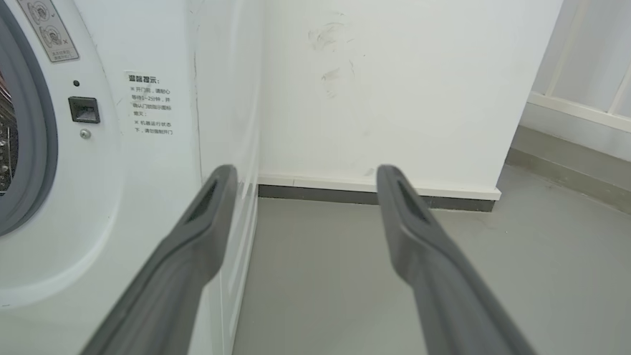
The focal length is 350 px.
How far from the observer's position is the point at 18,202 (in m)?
0.332

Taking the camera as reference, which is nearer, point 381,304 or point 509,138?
point 381,304

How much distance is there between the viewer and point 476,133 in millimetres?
954

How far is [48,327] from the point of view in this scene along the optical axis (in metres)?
0.402

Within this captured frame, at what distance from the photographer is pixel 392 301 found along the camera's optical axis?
760 millimetres

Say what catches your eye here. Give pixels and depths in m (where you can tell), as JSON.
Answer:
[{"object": "baseboard", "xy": [376, 190]}, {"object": "white wall", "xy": [419, 31], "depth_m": 0.829}]

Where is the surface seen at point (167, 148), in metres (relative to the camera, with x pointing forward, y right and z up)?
(0.288, -0.124, 0.024)

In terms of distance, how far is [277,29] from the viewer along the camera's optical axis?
82.5 centimetres

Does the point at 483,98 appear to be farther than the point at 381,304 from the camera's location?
Yes

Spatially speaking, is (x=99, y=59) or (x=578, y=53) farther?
(x=578, y=53)

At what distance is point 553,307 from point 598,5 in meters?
1.077

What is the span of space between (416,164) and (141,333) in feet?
3.236

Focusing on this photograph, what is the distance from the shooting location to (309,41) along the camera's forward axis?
0.839 meters

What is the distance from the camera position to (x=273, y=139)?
0.961 meters

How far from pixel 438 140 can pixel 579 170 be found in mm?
639

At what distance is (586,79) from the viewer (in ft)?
4.325

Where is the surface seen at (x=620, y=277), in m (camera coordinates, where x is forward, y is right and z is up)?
(0.864, 0.738, -0.241)

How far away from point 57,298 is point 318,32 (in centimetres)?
72.3
